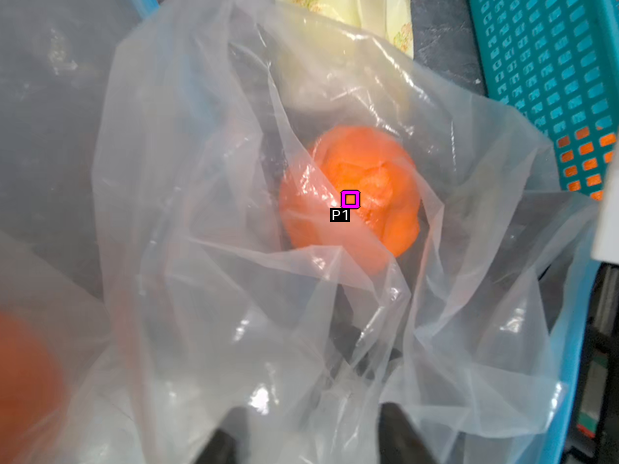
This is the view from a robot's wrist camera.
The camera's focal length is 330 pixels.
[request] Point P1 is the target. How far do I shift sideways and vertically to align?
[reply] Right by 0.018 meters; up by 0.032 meters
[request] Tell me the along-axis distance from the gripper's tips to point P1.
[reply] About 0.093 meters
